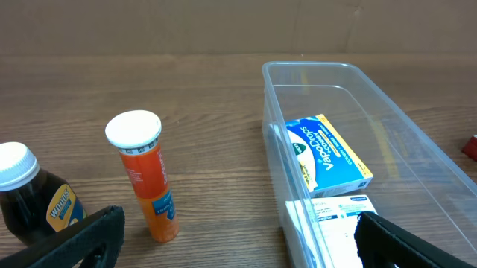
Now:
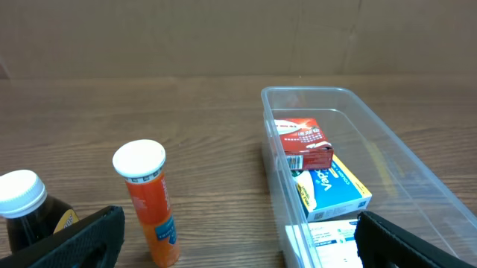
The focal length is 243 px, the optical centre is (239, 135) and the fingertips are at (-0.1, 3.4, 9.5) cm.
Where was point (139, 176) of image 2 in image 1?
[133, 147]
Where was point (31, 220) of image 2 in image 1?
[24, 193]
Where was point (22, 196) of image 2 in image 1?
[12, 169]
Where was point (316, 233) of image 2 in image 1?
[317, 208]
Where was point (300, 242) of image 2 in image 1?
[302, 217]
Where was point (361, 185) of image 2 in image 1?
[363, 166]
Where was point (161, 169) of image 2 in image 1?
[157, 140]
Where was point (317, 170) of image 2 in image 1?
[320, 148]
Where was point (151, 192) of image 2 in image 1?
[147, 164]
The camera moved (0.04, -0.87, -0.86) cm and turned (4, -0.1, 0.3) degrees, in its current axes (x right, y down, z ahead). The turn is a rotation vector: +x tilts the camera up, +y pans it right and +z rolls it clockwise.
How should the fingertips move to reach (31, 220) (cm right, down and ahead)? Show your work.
Same point in image 1: (24, 193)
Lens distortion: small
Without the rotation = (24, 193) rotated by (-4, 0.1, -0.3) degrees = (21, 212)
Disparity in x = 21 − 31 = -10 px
Pixels from centre = 21 − 239 = -218 px
Depth = (focal length × move right − pixels from centre × move ahead) / disparity = (243 × 0.04 − (-218) × (-0.86)) / (-10) = (9.72 − 187.48) / (-10) = -177.76 / (-10) = 17.8 cm
Right of the camera ≈ -15.5 cm
Down from the camera ≈ 6.3 cm
Offset = (right, down, depth) − fingertips = (-15.5, 6.3, 17.8) − (-0.1, 3.4, 9.5) = (-15.4, 2.9, 8.3) cm
Between the fingers? no
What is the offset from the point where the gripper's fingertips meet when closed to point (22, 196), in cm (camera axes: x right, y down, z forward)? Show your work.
Same point in image 1: (12, 169)
Lens distortion: small
Without the rotation = (12, 169) rotated by (-4, 0.1, -0.3) degrees = (10, 188)
Disparity in x = 10 − 22 = -12 px
Pixels from centre = 10 − 239 = -229 px
Depth = (focal length × move right − pixels from centre × move ahead) / disparity = (243 × 0.04 − (-229) × (-0.86)) / (-12) = (9.72 − 196.94) / (-12) = -187.22 / (-12) = 15.6 cm
Right of the camera ≈ -14.1 cm
Down from the camera ≈ 4.0 cm
Offset = (right, down, depth) − fingertips = (-14.1, 4.0, 15.6) − (-0.1, 3.4, 9.5) = (-14.0, 0.6, 6.1) cm
Between the fingers? no
